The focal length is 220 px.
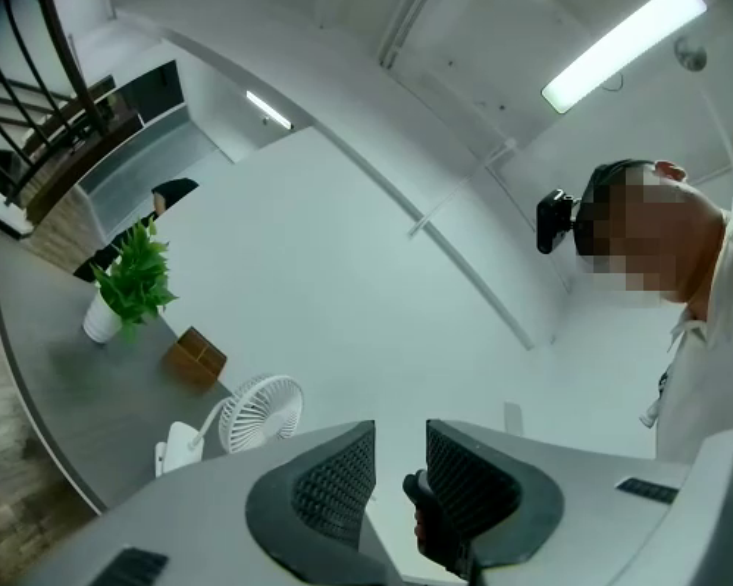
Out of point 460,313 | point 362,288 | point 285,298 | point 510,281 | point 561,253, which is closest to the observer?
point 285,298

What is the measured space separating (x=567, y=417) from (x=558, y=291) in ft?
3.927

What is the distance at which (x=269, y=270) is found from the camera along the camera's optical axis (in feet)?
3.487

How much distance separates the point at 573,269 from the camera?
159.1cm

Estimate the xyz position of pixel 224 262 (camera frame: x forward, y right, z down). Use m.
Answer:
(1.015, -0.690, -0.156)

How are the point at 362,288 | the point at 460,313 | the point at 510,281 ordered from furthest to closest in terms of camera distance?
1. the point at 510,281
2. the point at 460,313
3. the point at 362,288

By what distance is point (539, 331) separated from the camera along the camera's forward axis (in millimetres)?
1408

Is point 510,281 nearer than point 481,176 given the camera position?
Yes

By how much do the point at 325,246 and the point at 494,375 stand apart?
4.302ft

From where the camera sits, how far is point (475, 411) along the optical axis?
1.148 m

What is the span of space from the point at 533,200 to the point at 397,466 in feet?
7.482

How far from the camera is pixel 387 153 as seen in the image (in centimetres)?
141.6

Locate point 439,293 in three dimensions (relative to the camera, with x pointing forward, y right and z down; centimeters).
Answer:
(129.2, 43.9, -0.4)

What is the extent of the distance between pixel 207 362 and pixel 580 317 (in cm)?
240.8

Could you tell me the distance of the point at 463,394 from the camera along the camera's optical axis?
1156 mm

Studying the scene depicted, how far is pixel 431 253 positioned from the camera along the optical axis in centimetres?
135.0

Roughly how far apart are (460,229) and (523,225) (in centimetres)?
81.5

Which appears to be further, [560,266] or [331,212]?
[560,266]

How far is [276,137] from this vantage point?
3.048m

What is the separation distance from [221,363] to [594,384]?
2.017m

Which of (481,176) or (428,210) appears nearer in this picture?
(428,210)

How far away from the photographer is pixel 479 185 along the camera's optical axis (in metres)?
1.618

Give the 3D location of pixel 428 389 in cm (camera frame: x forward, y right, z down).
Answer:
(111.1, 32.8, 52.9)
